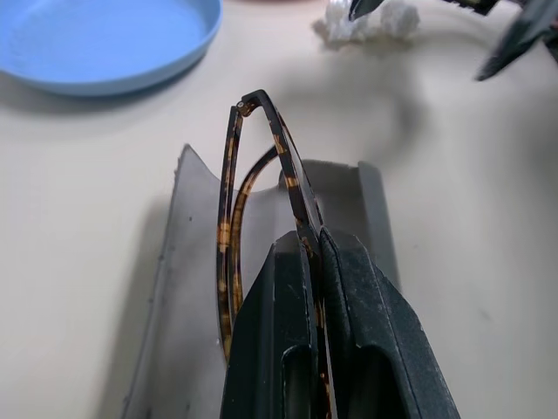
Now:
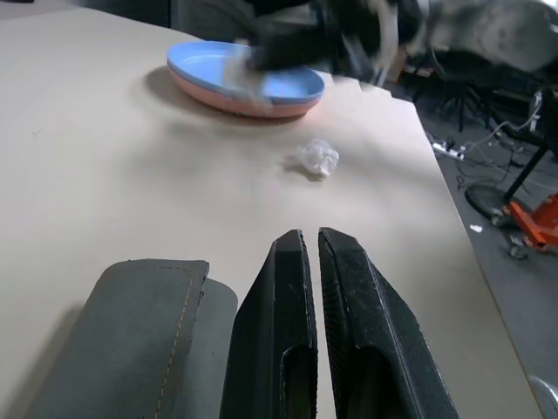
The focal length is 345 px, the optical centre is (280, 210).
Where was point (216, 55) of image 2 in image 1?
out of view
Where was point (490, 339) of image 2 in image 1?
out of view
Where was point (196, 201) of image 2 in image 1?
[301, 88]
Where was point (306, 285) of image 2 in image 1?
on the gripper
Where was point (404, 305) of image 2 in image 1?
on the gripper
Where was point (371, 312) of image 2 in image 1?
on the gripper
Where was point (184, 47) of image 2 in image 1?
out of view
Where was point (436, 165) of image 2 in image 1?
out of view
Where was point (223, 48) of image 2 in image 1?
out of view
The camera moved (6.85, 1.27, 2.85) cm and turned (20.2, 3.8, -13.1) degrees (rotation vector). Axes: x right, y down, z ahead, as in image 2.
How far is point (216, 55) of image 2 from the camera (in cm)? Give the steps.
In image 1: out of view, so can't triangulate
Depth by eye ≈ 46.6 cm
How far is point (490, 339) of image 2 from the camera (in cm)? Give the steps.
In image 1: out of view, so can't triangulate
Depth by eye ≈ 21.0 cm
